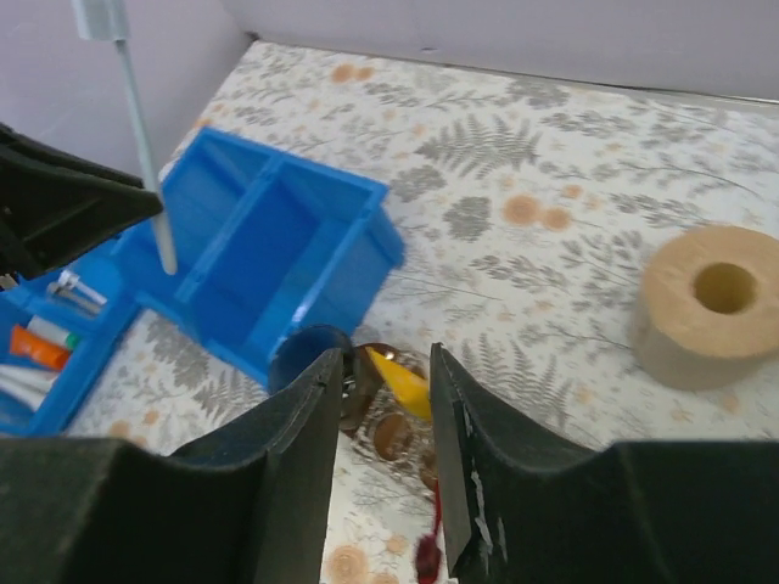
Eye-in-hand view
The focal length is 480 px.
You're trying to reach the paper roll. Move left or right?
right
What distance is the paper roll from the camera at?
332 mm
